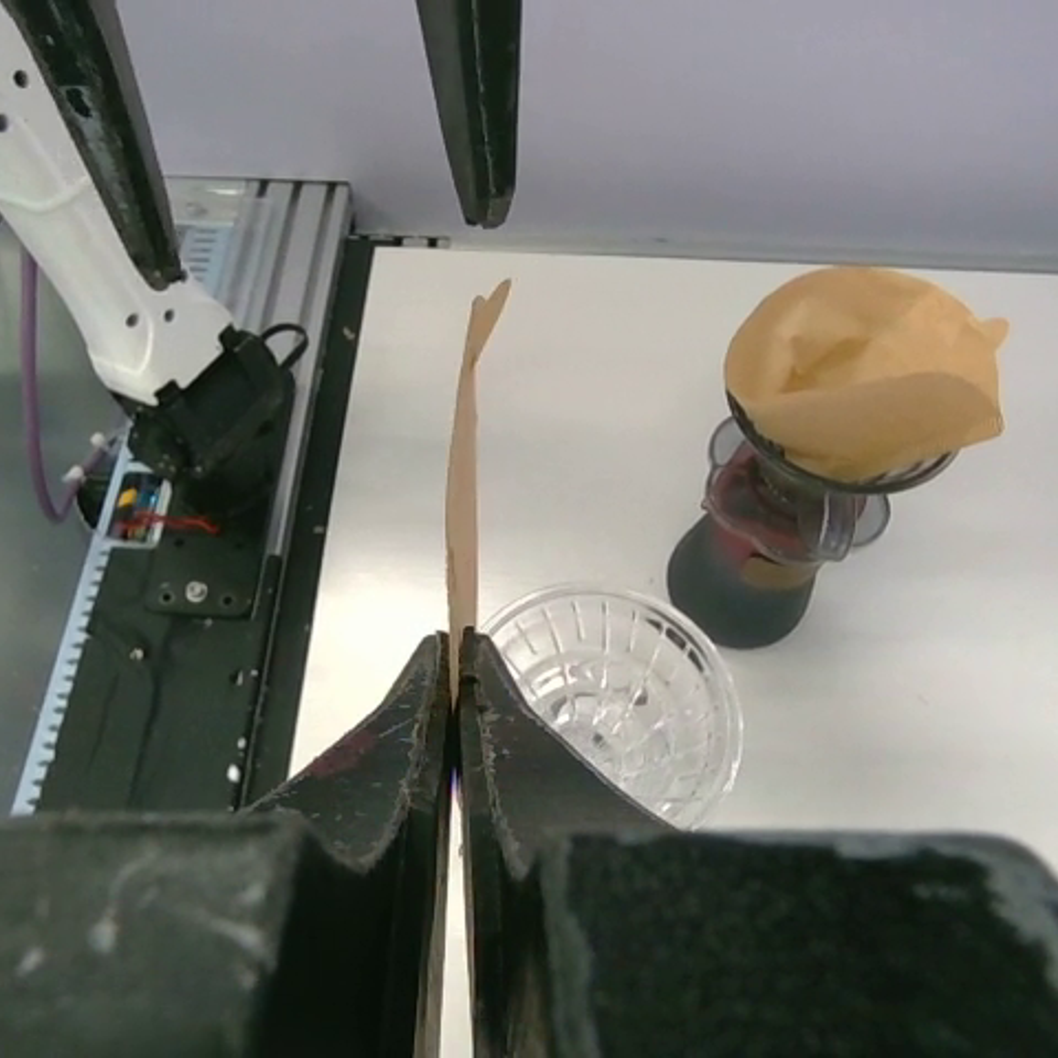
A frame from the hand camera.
Side to side, the width of the brown paper coffee filter at <884, 384> is about 11 cm.
The estimated depth of the brown paper coffee filter at <884, 384> from the camera is 34 cm.
